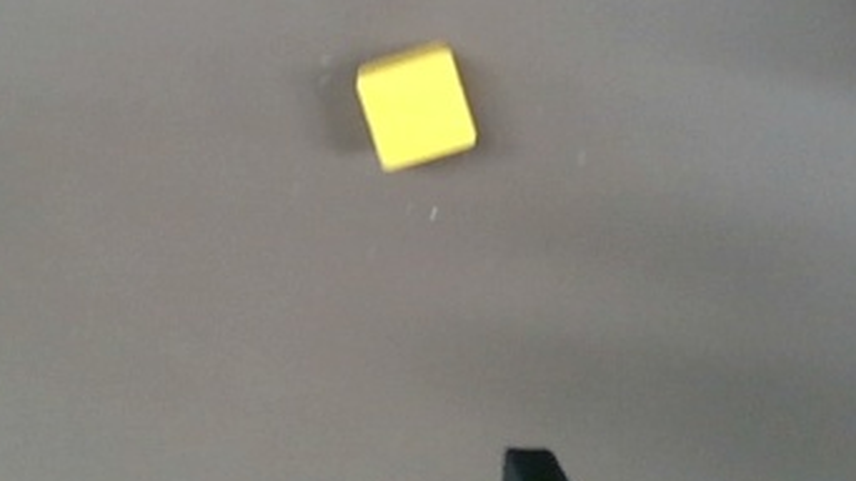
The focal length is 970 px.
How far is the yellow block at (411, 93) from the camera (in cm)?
49.8
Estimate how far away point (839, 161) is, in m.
0.520
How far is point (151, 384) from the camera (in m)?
0.585
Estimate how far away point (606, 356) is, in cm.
55.4
